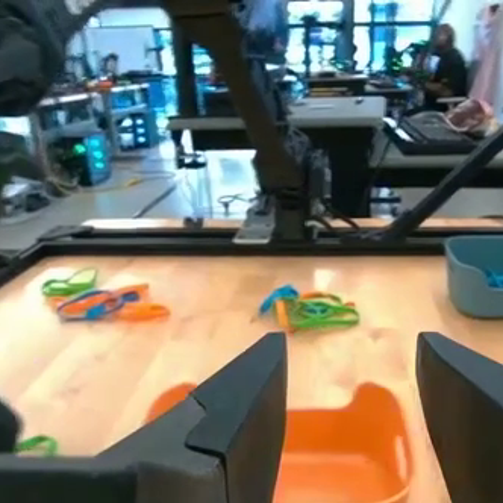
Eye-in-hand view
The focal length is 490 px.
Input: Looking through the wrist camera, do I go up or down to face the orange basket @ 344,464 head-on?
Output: Down
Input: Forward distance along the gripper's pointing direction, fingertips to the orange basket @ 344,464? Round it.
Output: 17 centimetres
